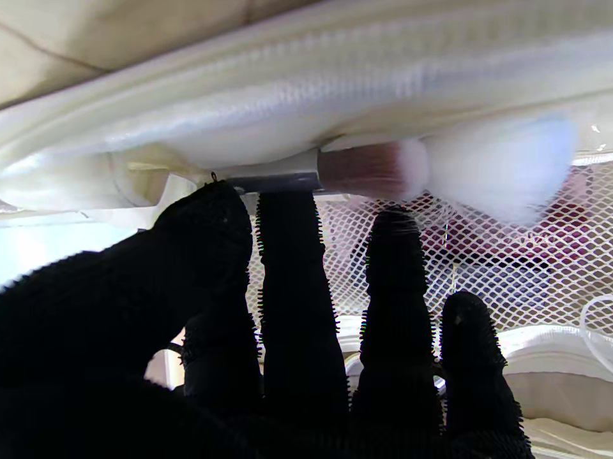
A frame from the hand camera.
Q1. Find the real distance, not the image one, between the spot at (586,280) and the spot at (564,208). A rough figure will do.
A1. I get 3 cm.

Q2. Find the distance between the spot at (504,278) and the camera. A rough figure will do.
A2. Depth: 14 cm.

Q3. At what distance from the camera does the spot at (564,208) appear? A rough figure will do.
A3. Estimated at 13 cm.

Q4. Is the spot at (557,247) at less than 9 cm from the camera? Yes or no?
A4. no

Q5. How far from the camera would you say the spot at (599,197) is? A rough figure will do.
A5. It's about 13 cm away.

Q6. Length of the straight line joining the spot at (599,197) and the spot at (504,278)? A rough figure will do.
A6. roughly 5 cm

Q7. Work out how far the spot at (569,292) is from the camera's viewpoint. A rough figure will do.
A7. Somewhere near 13 cm.

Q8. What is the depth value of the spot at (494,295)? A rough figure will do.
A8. 14 cm, roughly.

